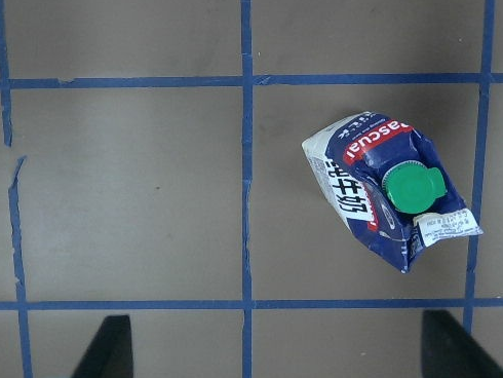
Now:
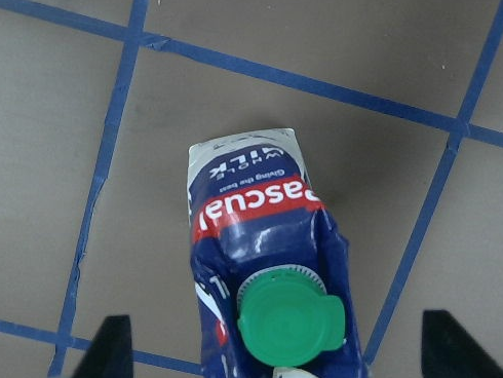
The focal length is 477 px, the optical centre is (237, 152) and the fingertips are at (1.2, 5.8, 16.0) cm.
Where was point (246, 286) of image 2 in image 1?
[386, 176]
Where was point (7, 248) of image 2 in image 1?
[196, 246]
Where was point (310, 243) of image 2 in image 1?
[412, 148]
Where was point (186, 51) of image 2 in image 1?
[283, 80]
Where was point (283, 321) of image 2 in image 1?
[411, 187]
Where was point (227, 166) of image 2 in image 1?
[348, 130]
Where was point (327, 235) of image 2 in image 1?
[420, 141]
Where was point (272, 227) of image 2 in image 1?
[389, 145]
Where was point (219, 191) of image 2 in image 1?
[352, 139]
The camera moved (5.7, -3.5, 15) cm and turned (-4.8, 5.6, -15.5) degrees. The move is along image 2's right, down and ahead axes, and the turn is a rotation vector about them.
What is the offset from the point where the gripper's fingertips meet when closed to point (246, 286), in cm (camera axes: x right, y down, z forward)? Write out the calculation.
In image 1: (386, 176)
Lens distortion: small
Without the rotation = (386, 176) rotated by (4.8, -5.6, 15.5) degrees = (330, 168)
Disparity in y = 168 − 286 = -118 px
Pixels from centre = 168 − 152 = 16 px
Depth = (focal length × move down − pixels from centre × move ahead) / disparity = (477 × (-3.5) − 16 × 15) / (-118) = (-1669.5 − 240) / (-118) = -1909.5 / (-118) = 16.2 cm
Right of the camera = (x − centre x) × depth / focal length = (246 − 237) × 16.2 / 477 = 0.3 cm
Down from the camera = (y − centre y) × depth / focal length = (286 − 152) × 16.2 / 477 = 4.6 cm
From the fingertips = (right, down, depth) − fingertips = (0.3, 4.6, 16.2) − (1.2, 5.8, 16.0) = (-0.9, -1.2, 0.2) cm
Between the fingers? maybe
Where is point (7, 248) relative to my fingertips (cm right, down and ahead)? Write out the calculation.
In image 1: (196, 246)
Lens distortion: small
Without the rotation = (196, 246) rotated by (4.8, -5.6, 15.5) degrees = (131, 186)
Disparity in x = 131 − 7 = 124 px
Pixels from centre = 131 − 237 = -106 px
Depth = (focal length × move right − pixels from centre × move ahead) / disparity = (477 × 5.7 − (-106) × 15) / 124 = (2718.9 − (-1590)) / 124 = 4308.9 / 124 = 34.7 cm
Right of the camera = (x − centre x) × depth / focal length = (7 − 237) × 34.7 / 477 = -16.7 cm
Down from the camera = (y − centre y) × depth / focal length = (248 − 152) × 34.7 / 477 = 7.0 cm
From the fingertips = (right, down, depth) − fingertips = (-16.7, 7.0, 34.7) − (1.2, 5.8, 16.0) = (-17.9, 1.2, 18.7) cm
Between the fingers? no
